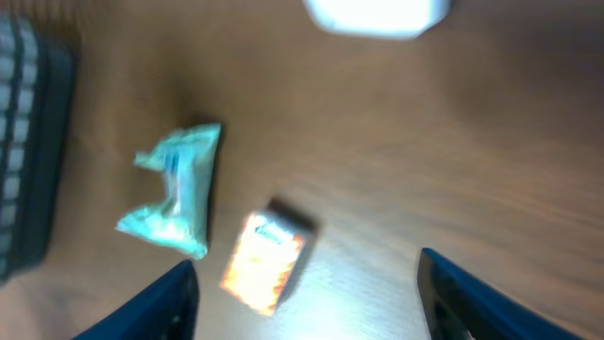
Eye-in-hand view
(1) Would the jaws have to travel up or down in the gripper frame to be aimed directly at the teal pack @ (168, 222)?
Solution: down
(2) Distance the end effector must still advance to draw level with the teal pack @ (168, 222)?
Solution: about 16.2 centimetres
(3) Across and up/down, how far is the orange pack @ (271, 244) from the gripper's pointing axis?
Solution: left 2.4 centimetres; down 8.8 centimetres
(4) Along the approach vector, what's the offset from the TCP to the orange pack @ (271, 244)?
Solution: about 13.0 centimetres
